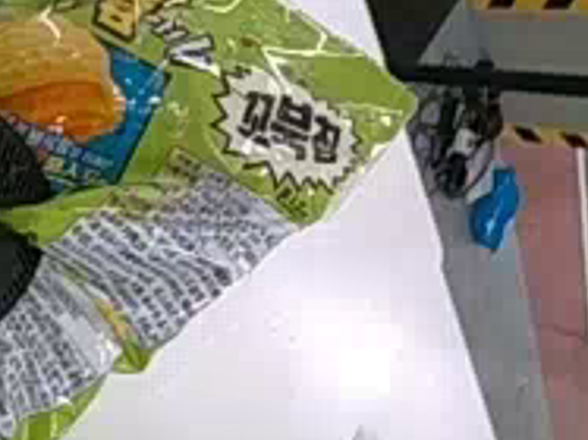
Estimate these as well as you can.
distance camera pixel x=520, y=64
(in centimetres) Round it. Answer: 252 centimetres
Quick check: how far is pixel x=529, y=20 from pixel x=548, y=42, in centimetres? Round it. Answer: 10 centimetres
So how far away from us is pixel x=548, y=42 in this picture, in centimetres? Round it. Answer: 240 centimetres
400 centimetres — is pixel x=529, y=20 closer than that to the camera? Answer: yes
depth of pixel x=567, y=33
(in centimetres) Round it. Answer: 234 centimetres
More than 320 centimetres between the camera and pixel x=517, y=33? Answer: no
